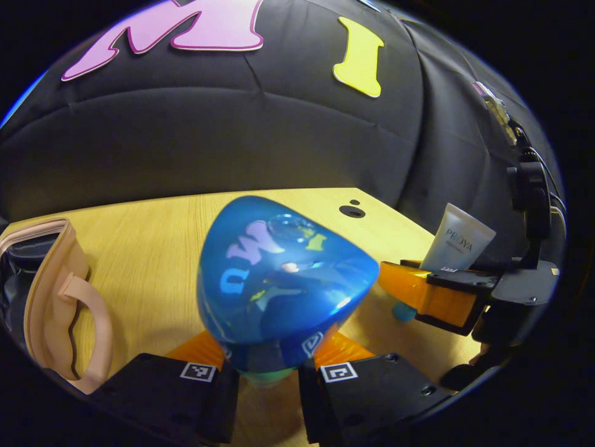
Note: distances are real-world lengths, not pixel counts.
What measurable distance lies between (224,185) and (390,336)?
0.397m

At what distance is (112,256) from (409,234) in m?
0.499

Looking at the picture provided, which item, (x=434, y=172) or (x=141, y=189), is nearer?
(x=141, y=189)

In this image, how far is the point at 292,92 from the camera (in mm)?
290

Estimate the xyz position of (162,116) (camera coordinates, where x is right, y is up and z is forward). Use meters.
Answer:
(-0.207, 0.198, 0.221)

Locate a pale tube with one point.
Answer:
[457,239]

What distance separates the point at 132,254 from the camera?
19.9cm

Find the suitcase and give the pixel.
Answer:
(51, 298)

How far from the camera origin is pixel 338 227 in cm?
33.4

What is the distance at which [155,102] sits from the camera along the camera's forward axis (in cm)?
19.6

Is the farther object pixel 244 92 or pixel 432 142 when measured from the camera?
pixel 432 142

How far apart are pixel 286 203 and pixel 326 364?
13.45 inches

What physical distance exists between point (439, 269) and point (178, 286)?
0.251 meters

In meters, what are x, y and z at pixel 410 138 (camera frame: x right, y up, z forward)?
(0.357, 0.295, 0.493)

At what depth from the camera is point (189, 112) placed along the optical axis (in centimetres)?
24.1

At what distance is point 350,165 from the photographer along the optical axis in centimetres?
47.6

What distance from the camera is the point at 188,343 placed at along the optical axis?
8.1 centimetres

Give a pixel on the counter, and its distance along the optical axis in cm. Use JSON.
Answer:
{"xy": [153, 248], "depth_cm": 21.9}

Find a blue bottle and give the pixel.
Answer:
[280, 279]

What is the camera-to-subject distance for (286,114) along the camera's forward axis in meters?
0.320

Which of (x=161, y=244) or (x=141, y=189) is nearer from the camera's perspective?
(x=161, y=244)
